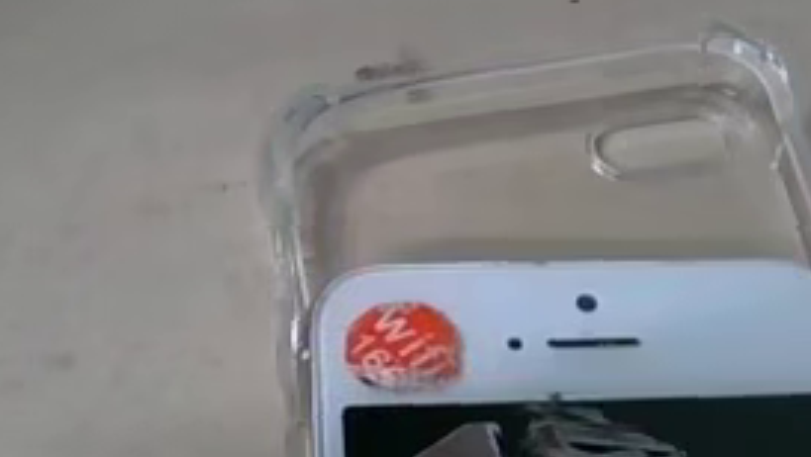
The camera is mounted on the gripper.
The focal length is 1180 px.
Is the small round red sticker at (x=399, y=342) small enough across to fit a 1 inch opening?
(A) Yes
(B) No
A
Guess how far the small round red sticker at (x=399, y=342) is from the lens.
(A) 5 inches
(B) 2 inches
A
